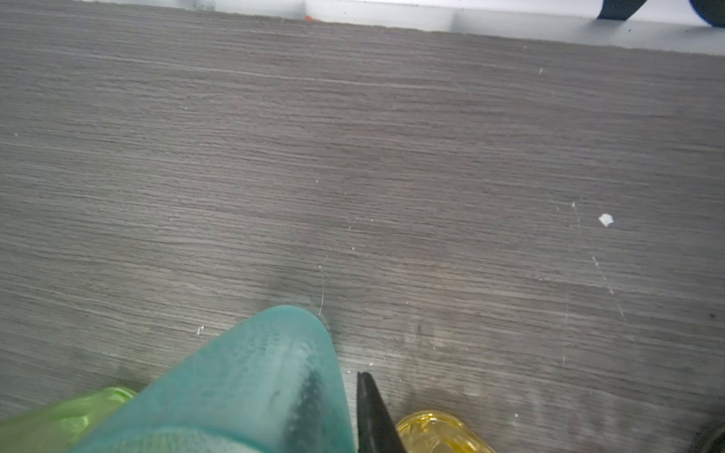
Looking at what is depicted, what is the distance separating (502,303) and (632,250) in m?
0.082

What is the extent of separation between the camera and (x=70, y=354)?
0.549ft

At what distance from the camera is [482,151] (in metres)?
0.183

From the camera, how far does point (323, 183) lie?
0.593 ft

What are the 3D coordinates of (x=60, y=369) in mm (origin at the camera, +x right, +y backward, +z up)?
(-206, -166, -91)

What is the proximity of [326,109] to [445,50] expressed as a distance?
0.295 ft

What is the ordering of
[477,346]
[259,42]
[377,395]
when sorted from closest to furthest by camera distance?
[377,395]
[477,346]
[259,42]

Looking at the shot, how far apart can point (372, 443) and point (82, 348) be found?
22.3cm

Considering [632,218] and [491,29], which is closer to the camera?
[632,218]

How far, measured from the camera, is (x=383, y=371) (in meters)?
0.166

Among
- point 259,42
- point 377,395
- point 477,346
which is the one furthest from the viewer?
point 259,42

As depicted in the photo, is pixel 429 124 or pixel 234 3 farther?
pixel 234 3

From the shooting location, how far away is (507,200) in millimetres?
179

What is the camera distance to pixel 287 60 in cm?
19.2

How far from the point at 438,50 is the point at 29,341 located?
0.341 metres

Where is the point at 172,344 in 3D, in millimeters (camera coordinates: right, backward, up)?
(-126, -168, -73)

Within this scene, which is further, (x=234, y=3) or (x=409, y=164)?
(x=234, y=3)

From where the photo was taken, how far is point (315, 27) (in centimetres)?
19.5

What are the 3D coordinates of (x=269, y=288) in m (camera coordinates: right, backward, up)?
(-0.061, -0.172, -0.038)

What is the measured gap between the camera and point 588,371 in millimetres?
166

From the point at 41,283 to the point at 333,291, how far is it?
0.209m

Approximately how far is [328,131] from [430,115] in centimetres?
6.9

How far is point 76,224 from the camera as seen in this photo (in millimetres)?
178
